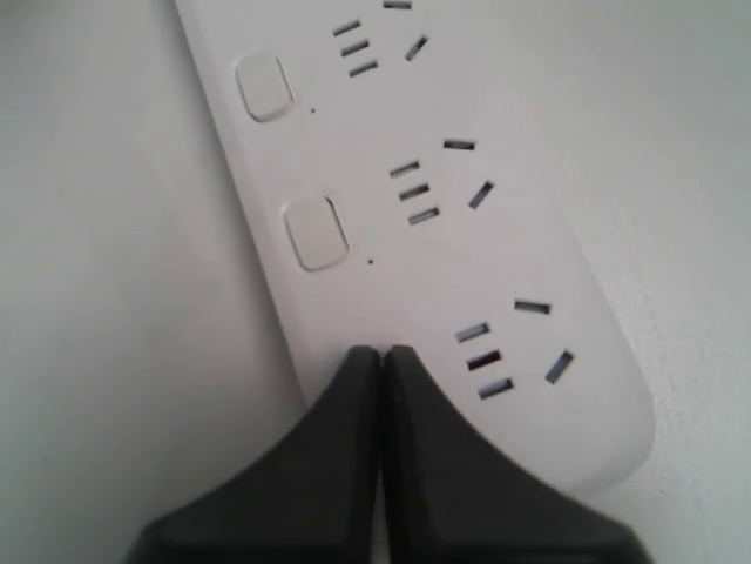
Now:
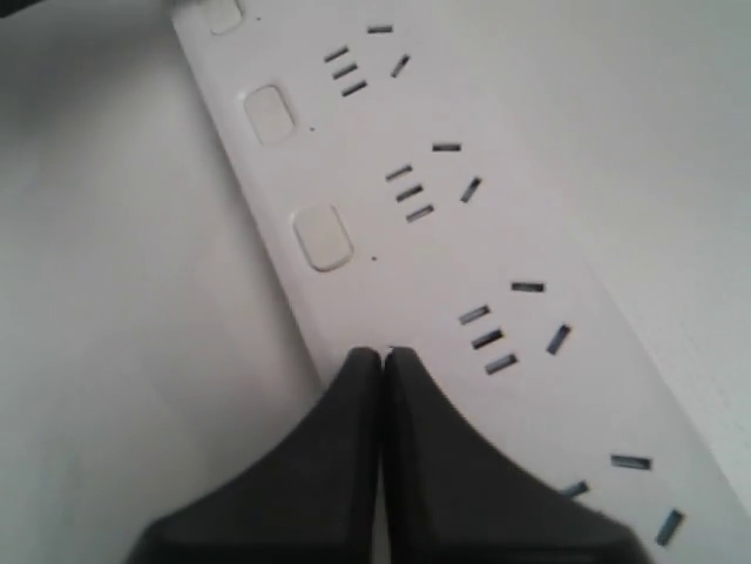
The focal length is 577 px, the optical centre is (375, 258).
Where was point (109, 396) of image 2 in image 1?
[39, 246]
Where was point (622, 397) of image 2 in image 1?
[537, 250]
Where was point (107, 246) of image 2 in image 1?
[42, 97]
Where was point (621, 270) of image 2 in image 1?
[556, 150]
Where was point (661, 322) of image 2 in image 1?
[587, 200]
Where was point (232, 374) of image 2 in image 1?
[167, 231]
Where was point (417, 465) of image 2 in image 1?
on the gripper
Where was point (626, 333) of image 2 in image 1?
[548, 192]
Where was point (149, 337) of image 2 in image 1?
[83, 191]
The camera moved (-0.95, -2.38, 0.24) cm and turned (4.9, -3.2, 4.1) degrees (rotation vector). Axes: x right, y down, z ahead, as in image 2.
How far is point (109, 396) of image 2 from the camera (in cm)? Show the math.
Match in image 1: (39, 246)
Lens distortion: small
With the camera's turn undone = (39, 246) rotated by (-4.9, 3.2, -4.1) degrees = (81, 317)
Parallax in y = 317 - 396 = -79 px
Pixels from centre = 317 - 258 = 59 px
Depth = (focal length * move down - pixels from centre * move ahead) / parallax = (577 * (-2.38) - 59 * 0.24) / (-79) = (-1373.26 - 14.16) / (-79) = -1387.42 / (-79) = 17.6 cm
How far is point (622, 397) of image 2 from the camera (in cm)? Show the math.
Match in image 1: (537, 250)
Lens distortion: small
With the camera's turn undone = (537, 250) rotated by (-4.9, 3.2, -4.1) degrees = (573, 287)
Parallax in y = 287 - 397 = -110 px
Pixels from centre = 287 - 258 = 29 px
Depth = (focal length * move down - pixels from centre * move ahead) / parallax = (577 * (-2.38) - 29 * 0.24) / (-110) = (-1373.26 - 6.96) / (-110) = -1380.22 / (-110) = 12.5 cm
